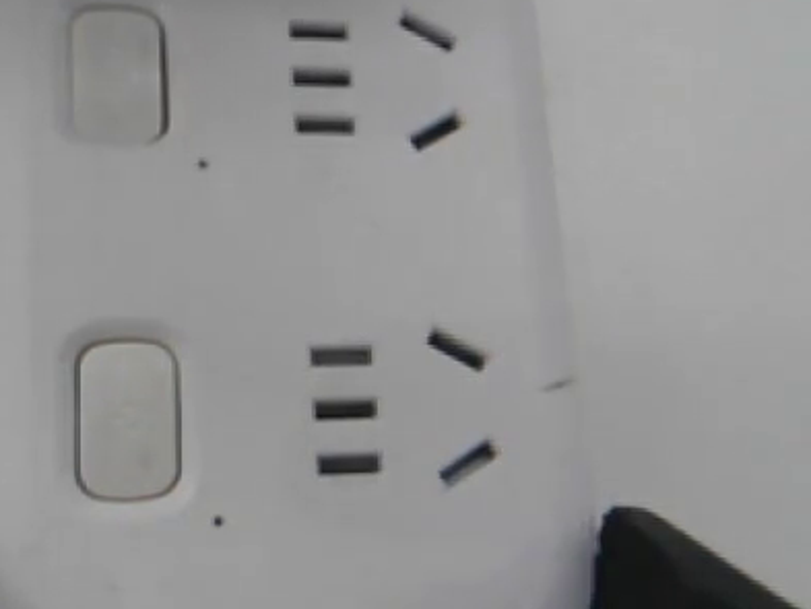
**how wide would u say the switch near <126, 378> is
Report lengths in millimetres.**
about 11 millimeters

**Measure longest side of the switch near <126, 378>. Report lengths in millimetres.**
about 17 millimeters

